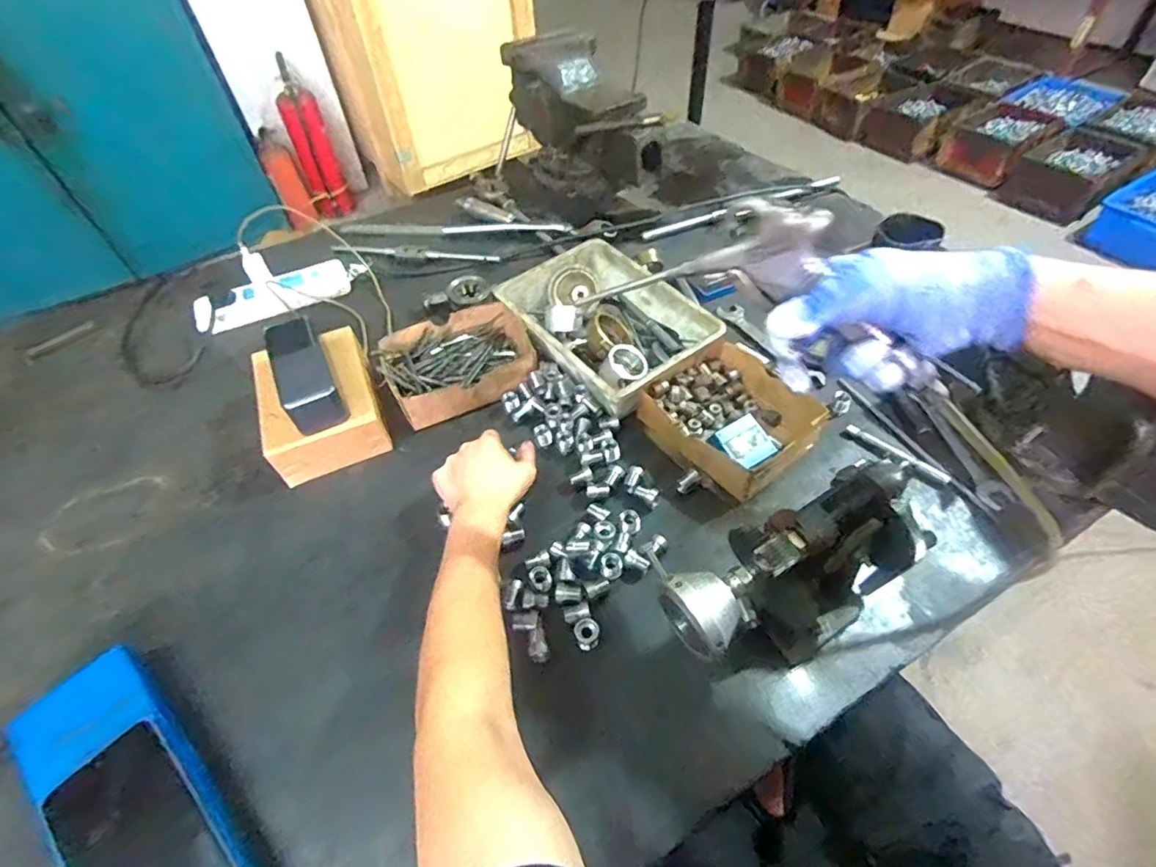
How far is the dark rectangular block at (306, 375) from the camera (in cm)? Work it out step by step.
Endpoints: (280, 322), (324, 430)
Physical size ~ 12.5 cm
Size in pixels = sqrt((324 - 280)**2 + (430 - 322)**2) = 117 px
Focal length ~ 550 px
Depth = focal length * physical size / size in pixels = 550 * 12.5 / 117 = 58.8 cm
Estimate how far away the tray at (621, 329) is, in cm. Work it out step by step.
Endpoints: (506, 280), (635, 410)
Physical size ~ 22.9 cm
Size in pixels = sqrt((635 - 506)**2 + (410 - 280)**2) = 183 px
Depth = focal length * physical size / size in pixels = 550 * 22.9 / 183 = 68.8 cm
